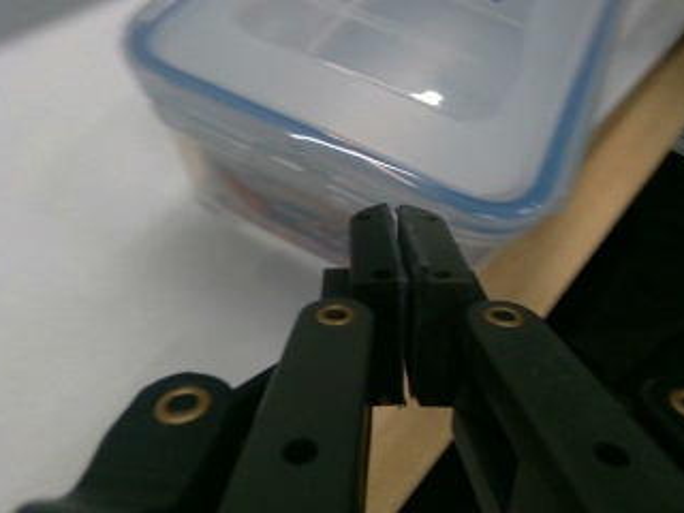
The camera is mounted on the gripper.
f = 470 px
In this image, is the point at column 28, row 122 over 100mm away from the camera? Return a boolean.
true

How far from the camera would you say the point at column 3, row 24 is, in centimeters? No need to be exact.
Estimated at 23cm.

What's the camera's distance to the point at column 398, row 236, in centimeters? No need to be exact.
Its depth is about 10cm.

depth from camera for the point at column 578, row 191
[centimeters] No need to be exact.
Depth: 22cm.

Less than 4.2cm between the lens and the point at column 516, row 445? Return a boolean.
false

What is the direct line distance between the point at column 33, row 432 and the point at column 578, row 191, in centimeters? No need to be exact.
Roughly 24cm.

